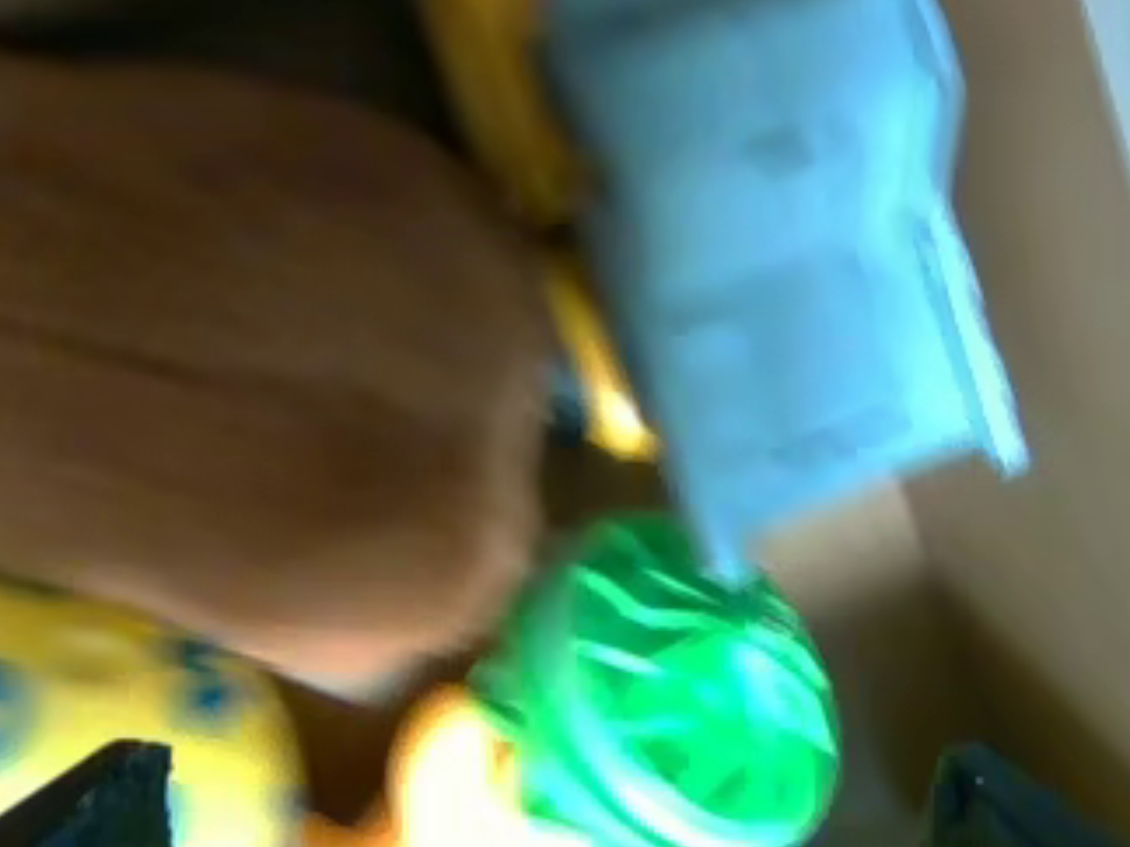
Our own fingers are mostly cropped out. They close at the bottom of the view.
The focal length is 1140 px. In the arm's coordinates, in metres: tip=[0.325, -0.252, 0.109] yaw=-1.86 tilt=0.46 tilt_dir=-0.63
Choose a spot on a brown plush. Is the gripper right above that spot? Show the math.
Brown plush: at (138, 351)
Going straight down, the gripper lands at: (453, 653)
Offset right in the picture ≈ -0.039 m
Offset up in the picture ≈ 0.040 m
Picture right, in the arm's axes = (cos(yaw), sin(yaw)) = (cos(-1.86), sin(-1.86)) = (-0.285, -0.958)
Picture up, in the arm's axes = (-sin(yaw), cos(yaw)) = (0.958, -0.285)
Move = offset right * picture right + offset up * picture up = -0.039 * (-0.285, -0.958) + 0.040 * (0.958, -0.285) = (0.049, 0.026) m
Goal = tip + move = (0.325, -0.252) + (0.049, 0.026) = (0.374, -0.226) m
Length of the move = sqrt(0.049^2 + 0.026^2) = 0.055 m
Lined up (within 0.02 m)? 0.055 >= 0.02, so no
